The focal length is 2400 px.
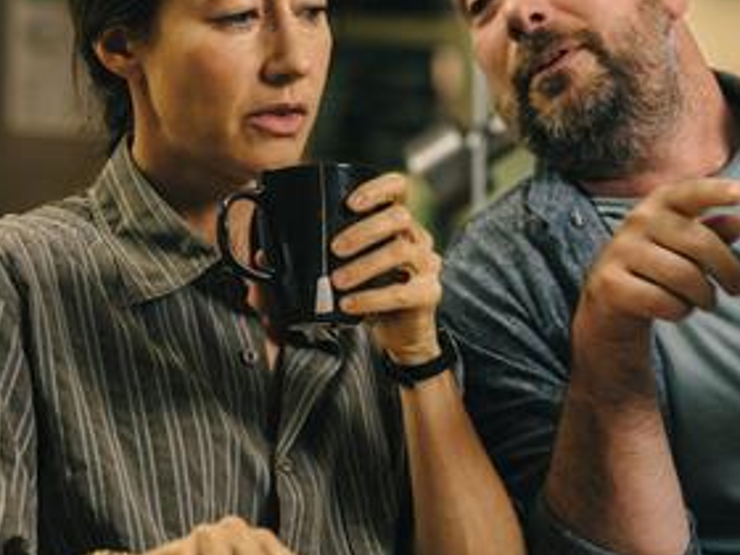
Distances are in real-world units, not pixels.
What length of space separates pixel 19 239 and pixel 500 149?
82 centimetres

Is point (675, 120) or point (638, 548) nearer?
point (638, 548)

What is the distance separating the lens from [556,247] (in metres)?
2.02

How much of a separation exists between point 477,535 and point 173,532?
201 millimetres

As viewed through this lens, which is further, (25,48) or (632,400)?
(25,48)

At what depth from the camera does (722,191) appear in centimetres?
145

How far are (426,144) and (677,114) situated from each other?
322 millimetres

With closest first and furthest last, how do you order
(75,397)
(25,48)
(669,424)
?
(75,397)
(669,424)
(25,48)

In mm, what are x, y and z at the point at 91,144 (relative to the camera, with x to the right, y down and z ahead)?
(-223, -107, 1930)

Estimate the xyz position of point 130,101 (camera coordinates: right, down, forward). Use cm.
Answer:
(-17, -13, 177)

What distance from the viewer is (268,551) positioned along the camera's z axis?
3.77ft

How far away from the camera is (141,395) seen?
157 centimetres

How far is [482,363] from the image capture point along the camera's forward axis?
1875mm

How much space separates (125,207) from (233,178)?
0.08 m

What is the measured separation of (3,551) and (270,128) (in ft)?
1.15

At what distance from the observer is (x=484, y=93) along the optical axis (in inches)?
92.0

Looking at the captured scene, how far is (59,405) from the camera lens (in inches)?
60.7

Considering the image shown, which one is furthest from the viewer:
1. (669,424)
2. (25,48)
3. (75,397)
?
(25,48)

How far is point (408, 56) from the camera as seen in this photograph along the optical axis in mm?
4723

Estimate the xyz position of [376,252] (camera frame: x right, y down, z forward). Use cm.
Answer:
(0, -2, 150)

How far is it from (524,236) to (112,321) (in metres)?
0.54

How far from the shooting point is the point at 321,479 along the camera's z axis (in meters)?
1.59
